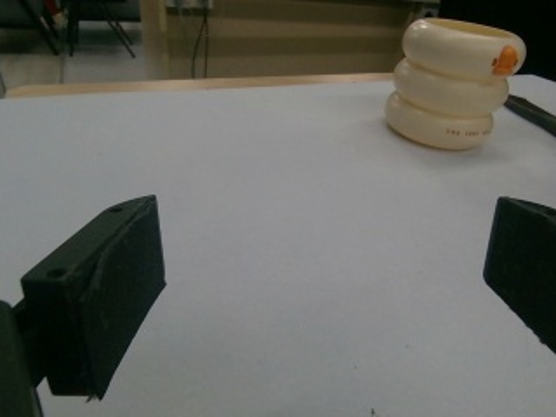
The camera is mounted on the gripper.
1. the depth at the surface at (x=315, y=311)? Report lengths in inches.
about 7.1 in
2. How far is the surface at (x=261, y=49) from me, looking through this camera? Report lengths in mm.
about 1622 mm
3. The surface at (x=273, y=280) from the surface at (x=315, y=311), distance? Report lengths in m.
about 0.028 m
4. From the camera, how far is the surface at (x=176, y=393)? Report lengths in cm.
about 14.2 cm
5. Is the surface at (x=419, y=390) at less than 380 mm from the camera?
yes
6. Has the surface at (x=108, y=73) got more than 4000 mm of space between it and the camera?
no
